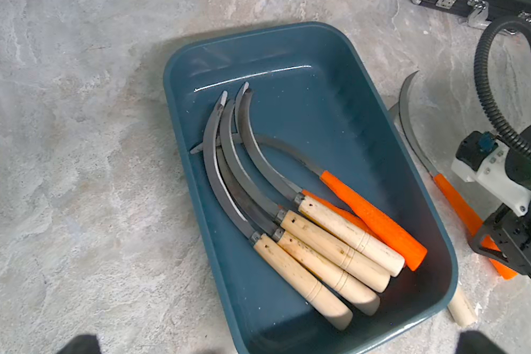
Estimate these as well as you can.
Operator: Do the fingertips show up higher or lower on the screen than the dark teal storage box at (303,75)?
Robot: lower
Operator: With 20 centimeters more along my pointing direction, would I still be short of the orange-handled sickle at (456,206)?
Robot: yes
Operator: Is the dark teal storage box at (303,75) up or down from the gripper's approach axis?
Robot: down
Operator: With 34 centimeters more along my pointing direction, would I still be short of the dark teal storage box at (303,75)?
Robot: yes
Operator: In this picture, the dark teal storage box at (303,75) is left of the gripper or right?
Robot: right
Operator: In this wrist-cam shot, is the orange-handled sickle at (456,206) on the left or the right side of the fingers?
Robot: right
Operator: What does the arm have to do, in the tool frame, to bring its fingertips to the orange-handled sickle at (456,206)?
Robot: right 23.5 centimeters, down 20.1 centimeters, forward 32.2 centimeters
